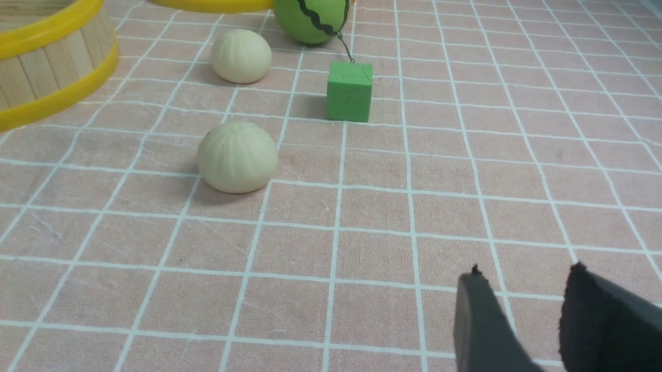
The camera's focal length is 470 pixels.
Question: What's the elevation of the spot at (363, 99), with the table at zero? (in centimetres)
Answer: 2.2

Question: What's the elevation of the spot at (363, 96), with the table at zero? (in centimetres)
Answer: 2.4

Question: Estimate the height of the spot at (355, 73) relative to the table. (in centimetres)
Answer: 3.5

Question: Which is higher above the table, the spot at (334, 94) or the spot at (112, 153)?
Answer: spot at (334, 94)

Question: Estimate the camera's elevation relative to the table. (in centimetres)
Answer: 22.3

